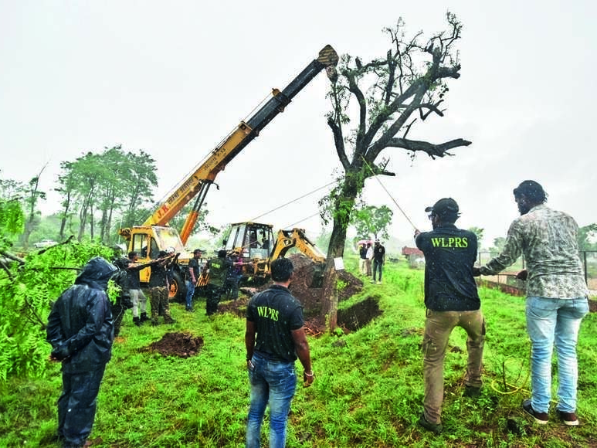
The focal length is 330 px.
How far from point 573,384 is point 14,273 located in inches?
190

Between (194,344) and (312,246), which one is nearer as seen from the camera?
(194,344)

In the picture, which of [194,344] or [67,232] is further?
[67,232]

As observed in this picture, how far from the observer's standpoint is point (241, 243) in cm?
1085

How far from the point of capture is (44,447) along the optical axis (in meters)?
2.95

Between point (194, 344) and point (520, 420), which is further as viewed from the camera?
point (194, 344)

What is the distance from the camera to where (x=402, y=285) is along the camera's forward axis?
467 inches

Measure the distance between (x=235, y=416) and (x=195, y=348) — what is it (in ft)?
7.63

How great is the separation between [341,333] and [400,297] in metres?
3.31

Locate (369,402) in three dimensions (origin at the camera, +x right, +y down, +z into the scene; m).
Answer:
(0.73, 1.81, 3.38)

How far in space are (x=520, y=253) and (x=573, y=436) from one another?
1388 mm

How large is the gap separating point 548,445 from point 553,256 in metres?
1.39

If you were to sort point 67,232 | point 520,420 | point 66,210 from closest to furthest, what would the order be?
point 520,420 < point 66,210 < point 67,232

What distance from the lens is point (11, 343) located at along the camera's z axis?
113 inches

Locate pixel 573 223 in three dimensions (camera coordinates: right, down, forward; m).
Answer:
(2.22, 0.00, 2.64)

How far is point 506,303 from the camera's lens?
9.38 meters

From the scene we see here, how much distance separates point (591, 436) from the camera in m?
2.46

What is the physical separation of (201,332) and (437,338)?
5081mm

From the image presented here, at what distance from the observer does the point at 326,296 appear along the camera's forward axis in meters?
6.23

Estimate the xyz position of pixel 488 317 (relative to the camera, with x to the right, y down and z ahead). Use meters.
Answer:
(4.26, 2.10, 7.37)

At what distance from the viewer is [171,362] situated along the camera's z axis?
4.95 m

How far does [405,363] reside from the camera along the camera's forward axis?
13.5 feet

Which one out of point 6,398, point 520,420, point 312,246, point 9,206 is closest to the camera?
point 520,420
